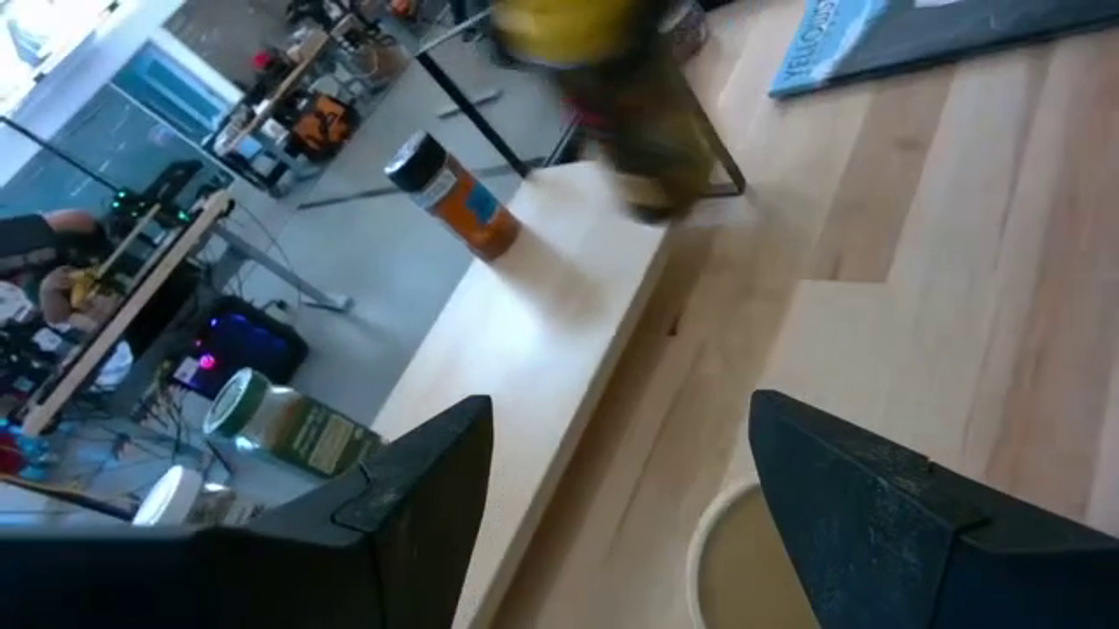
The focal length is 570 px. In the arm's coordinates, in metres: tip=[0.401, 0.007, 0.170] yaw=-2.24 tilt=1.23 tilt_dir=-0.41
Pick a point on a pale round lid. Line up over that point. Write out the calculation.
Pale round lid: at (726, 551)
Spot straight below the gripper: (759, 549)
Error right in the picture ≈ -0.009 m
Error up in the picture ≈ 0.002 m
Picture right, in the arm's axes = (cos(yaw), sin(yaw)) = (cos(-2.24), sin(-2.24)) = (-0.620, -0.784)
Picture up, in the arm's axes = (-sin(yaw), cos(yaw)) = (0.784, -0.620)
Move = error right · picture right + error up · picture up = -0.009 · (-0.620, -0.784) + 0.002 · (0.784, -0.620) = (0.007, 0.006) m
New position = tip + move = (0.401, 0.007) + (0.007, 0.006) = (0.408, 0.013) m
Length of the move = √(0.007² + 0.006²) = 0.009 m
Lined up already (within 0.02 m)? 0.009 < 0.02, so yes
